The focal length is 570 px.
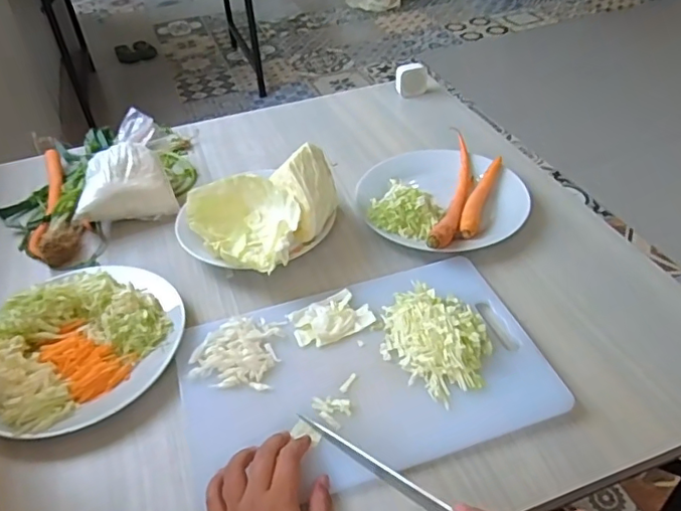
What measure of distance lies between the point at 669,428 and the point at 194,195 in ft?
1.838

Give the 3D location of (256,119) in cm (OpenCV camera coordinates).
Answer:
(-15.0, -24.1, 101.2)

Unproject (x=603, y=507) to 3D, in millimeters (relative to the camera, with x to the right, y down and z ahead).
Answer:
(533, 511, 1159)

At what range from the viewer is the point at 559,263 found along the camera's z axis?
687 millimetres

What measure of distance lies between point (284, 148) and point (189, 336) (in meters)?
0.413

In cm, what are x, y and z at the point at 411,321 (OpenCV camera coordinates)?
(7.4, 6.8, 59.0)

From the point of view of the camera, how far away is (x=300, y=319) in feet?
2.030

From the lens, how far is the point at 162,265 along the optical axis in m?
0.725

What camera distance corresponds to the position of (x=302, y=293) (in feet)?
2.244

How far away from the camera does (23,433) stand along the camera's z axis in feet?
1.730

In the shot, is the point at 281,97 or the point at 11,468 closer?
the point at 11,468

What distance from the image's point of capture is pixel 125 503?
49.4 centimetres

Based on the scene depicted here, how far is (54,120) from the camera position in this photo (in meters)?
2.350

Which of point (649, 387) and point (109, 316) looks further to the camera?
point (109, 316)

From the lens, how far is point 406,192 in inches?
28.39

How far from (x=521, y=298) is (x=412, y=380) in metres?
0.183

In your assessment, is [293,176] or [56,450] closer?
[56,450]

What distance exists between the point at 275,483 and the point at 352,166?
20.80 inches

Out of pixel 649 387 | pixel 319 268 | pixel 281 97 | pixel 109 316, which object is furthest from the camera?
pixel 281 97

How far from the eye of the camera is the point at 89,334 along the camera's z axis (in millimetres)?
604

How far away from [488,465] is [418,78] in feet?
2.396

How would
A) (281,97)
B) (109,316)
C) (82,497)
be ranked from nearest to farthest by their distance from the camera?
(82,497) < (109,316) < (281,97)

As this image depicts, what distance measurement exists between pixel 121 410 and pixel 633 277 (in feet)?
1.873
